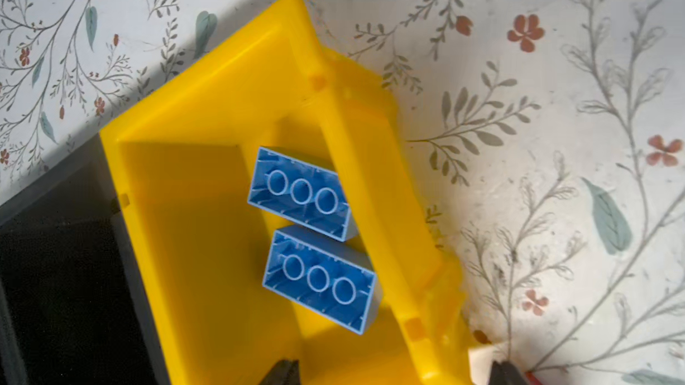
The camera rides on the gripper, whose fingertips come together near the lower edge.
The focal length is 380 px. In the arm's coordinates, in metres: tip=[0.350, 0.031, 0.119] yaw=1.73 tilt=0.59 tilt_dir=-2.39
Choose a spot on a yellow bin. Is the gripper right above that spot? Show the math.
Yellow bin: pixel (271, 90)
Spot straight below the gripper: (437, 329)
Offset right in the picture ≈ -0.092 m
Offset up in the picture ≈ 0.089 m
Picture right, in the arm's axes = (cos(yaw), sin(yaw)) = (cos(1.73), sin(1.73)) = (-0.159, 0.987)
Picture up, in the arm's axes = (-sin(yaw), cos(yaw)) = (-0.987, -0.159)
Move = offset right × picture right + offset up × picture up = -0.092 × (-0.159, 0.987) + 0.089 × (-0.987, -0.159) = (-0.073, -0.105) m
Goal = tip + move = (0.350, 0.031) + (-0.073, -0.105) = (0.277, -0.074) m
Distance to move = √((-0.073)² + (-0.105)²) = 0.128 m
Lined up (within 0.02 m)? 0.128 ≥ 0.02, so no
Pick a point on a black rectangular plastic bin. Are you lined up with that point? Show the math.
Black rectangular plastic bin: pixel (47, 325)
Spot straight below the gripper: (437, 329)
Offset right in the picture ≈ -0.247 m
Offset up in the picture ≈ -0.037 m
Picture right, in the arm's axes = (cos(yaw), sin(yaw)) = (cos(1.73), sin(1.73)) = (-0.159, 0.987)
Picture up, in the arm's axes = (-sin(yaw), cos(yaw)) = (-0.987, -0.159)
Move = offset right × picture right + offset up × picture up = -0.247 × (-0.159, 0.987) + (-0.037) × (-0.987, -0.159) = (0.076, -0.238) m
Goal = tip + move = (0.350, 0.031) + (0.076, -0.238) = (0.426, -0.207) m
Distance to move = √(0.076² + (-0.238)²) = 0.250 m
Lined up (within 0.02 m)? 0.250 ≥ 0.02, so no
